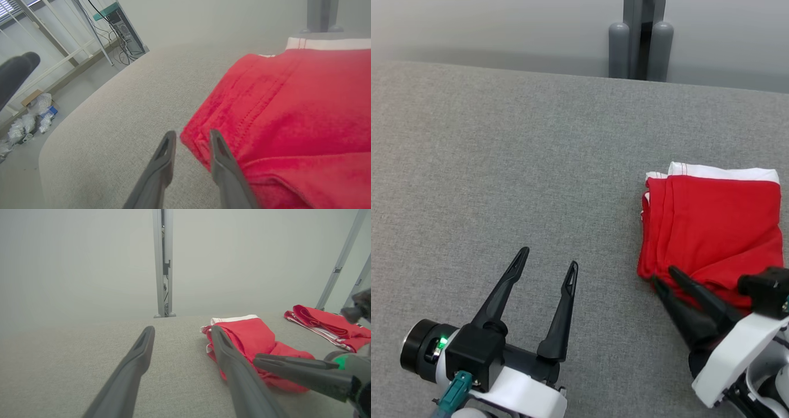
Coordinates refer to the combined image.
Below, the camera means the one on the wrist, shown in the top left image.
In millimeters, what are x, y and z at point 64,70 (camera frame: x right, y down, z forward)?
(-1435, -398, 2066)

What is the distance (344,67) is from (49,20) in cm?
251.9

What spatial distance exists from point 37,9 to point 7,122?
119.1cm

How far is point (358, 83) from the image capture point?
0.098 meters

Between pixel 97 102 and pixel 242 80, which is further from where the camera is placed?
pixel 97 102

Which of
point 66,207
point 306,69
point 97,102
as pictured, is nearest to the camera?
point 306,69

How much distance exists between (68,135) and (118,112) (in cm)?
14.3

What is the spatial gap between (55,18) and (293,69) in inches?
98.37

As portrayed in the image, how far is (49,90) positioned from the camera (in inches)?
77.13

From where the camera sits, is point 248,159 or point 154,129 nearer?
point 248,159

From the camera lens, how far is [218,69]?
287mm

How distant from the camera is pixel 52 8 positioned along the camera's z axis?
186.0 centimetres

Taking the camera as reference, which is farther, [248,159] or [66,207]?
[66,207]

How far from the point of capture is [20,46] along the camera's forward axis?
5.837 feet

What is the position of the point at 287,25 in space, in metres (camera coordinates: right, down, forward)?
(0.331, -0.258, 0.563)

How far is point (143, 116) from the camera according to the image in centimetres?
27.6

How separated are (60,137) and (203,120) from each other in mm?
413

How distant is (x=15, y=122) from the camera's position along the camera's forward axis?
1650 millimetres

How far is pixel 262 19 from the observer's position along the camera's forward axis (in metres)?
0.602

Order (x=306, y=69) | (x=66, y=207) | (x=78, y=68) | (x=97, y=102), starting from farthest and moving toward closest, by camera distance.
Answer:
(x=78, y=68)
(x=97, y=102)
(x=66, y=207)
(x=306, y=69)

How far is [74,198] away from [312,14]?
713 mm

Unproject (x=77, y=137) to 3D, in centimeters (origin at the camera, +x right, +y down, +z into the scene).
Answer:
(-21.7, 6.7, 34.1)

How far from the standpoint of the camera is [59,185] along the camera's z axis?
10.33 inches
